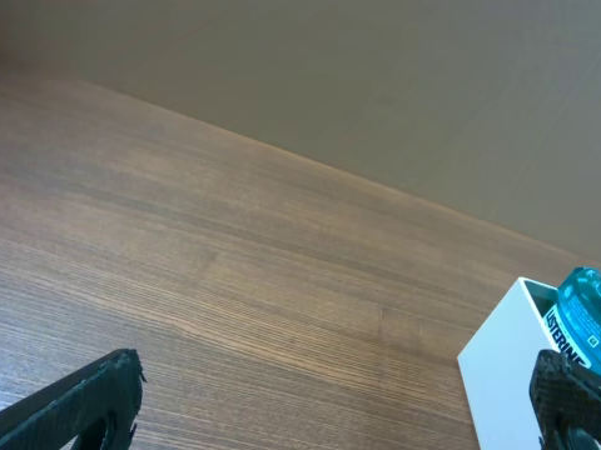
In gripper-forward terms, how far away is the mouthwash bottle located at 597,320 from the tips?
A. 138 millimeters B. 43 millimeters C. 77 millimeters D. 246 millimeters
A
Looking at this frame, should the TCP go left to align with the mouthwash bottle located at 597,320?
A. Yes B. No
B
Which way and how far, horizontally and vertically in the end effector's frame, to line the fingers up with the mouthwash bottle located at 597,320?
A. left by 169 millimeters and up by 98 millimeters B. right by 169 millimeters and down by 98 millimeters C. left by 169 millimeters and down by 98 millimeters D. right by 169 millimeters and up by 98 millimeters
B
